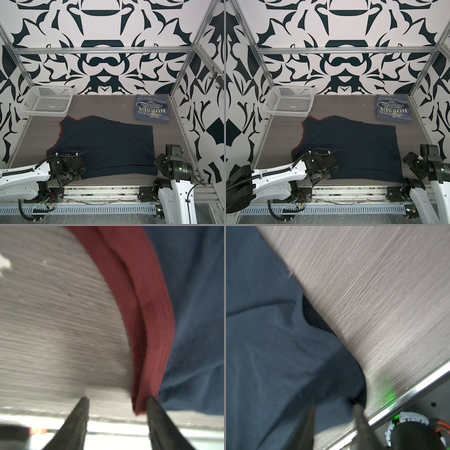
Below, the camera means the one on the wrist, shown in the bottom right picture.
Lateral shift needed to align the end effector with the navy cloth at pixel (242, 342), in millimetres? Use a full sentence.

Centering the tool tip on the navy cloth at pixel (242, 342) calls for a sideways translation of 185 mm to the left.

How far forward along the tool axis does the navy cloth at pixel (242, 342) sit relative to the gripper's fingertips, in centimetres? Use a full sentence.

Along the gripper's pointing direction, the navy cloth at pixel (242, 342) lies ahead of the fingertips by 15.9 cm.

